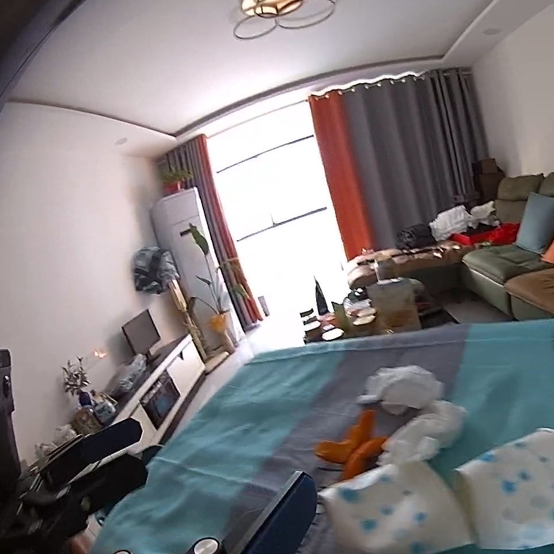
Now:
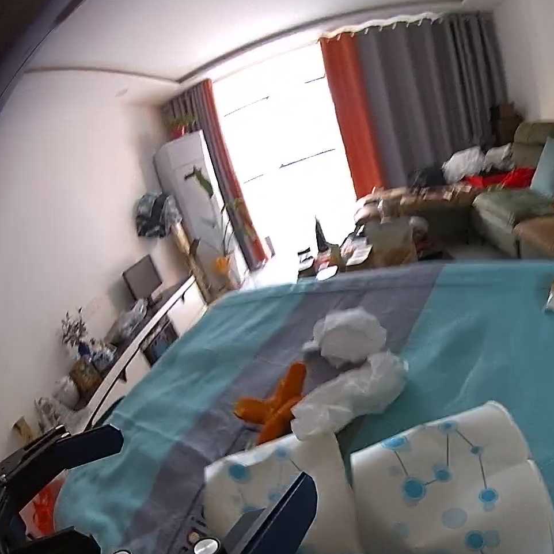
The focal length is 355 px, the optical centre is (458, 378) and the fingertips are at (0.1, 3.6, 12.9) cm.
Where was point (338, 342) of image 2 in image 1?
[401, 393]
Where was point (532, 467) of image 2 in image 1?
out of view
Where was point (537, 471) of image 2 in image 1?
out of view
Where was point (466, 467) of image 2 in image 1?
[540, 470]
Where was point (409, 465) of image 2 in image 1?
[502, 472]
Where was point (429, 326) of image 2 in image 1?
[470, 378]
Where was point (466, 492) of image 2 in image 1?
[545, 485]
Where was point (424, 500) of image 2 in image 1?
[518, 493]
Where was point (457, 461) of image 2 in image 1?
[533, 467]
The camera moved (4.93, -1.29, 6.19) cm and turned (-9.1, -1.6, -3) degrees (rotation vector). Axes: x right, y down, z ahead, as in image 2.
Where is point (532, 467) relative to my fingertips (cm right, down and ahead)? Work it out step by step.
Match in image 1: out of view, so can't triangulate
Estimated depth ≈ 14.3 cm
Right of the camera ≈ 3.1 cm
Down from the camera ≈ 3.8 cm
Offset = (right, down, depth) - fingertips = (3.1, 3.8, 14.3) - (0.1, 3.6, 12.9) = (3.0, 0.2, 1.4) cm
Between the fingers? maybe
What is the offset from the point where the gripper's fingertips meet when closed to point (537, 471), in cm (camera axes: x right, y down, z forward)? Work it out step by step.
Match in image 1: out of view, so can't triangulate
Estimated depth ≈ 14.2 cm
Right of the camera ≈ 3.3 cm
Down from the camera ≈ 3.9 cm
Offset = (right, down, depth) - fingertips = (3.3, 3.9, 14.2) - (0.1, 3.6, 12.9) = (3.2, 0.3, 1.3) cm
Between the fingers? maybe
